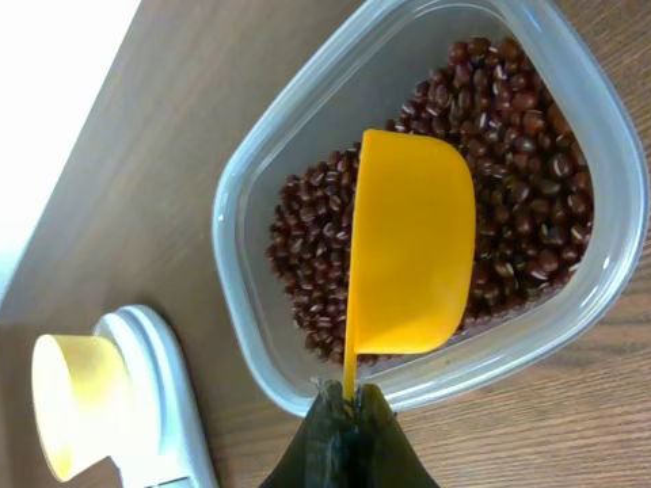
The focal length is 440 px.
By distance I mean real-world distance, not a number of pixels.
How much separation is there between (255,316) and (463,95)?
0.12 metres

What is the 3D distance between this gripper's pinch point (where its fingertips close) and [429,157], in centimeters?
6.1

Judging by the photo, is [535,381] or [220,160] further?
[220,160]

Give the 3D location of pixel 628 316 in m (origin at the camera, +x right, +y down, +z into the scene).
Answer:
(0.109, 0.026, 0.150)

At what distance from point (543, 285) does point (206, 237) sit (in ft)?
0.92

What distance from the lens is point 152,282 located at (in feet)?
1.43

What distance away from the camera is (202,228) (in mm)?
366

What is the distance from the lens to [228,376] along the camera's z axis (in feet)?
1.13

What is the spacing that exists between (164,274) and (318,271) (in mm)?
263

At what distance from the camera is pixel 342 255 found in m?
0.19

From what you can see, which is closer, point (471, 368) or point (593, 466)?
point (471, 368)

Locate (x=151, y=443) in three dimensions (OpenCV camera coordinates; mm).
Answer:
(-141, 163, 369)

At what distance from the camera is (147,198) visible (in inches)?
17.27

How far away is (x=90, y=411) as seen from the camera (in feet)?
1.13

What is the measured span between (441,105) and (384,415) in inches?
4.82

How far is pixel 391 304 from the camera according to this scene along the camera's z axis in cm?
9.9

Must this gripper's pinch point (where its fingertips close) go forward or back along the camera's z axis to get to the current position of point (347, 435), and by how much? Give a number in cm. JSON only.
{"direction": "back", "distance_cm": 2.1}

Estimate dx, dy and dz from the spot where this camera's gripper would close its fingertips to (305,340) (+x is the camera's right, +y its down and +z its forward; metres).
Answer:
(-0.015, 0.009, 0.103)

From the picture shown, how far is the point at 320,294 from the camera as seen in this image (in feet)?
0.65

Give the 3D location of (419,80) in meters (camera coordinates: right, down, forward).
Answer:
(0.036, -0.062, 0.164)

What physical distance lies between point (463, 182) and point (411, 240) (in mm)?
22

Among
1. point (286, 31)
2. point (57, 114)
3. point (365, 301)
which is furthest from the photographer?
point (57, 114)

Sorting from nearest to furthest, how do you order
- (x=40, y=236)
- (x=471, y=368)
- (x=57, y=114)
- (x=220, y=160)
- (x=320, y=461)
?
(x=320, y=461) < (x=471, y=368) < (x=220, y=160) < (x=57, y=114) < (x=40, y=236)

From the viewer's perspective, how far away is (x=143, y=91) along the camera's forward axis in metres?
0.44

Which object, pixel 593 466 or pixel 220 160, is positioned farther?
pixel 220 160

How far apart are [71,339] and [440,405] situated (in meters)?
0.32

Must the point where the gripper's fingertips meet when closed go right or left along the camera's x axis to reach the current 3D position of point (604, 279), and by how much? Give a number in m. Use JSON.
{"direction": "right", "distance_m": 0.058}
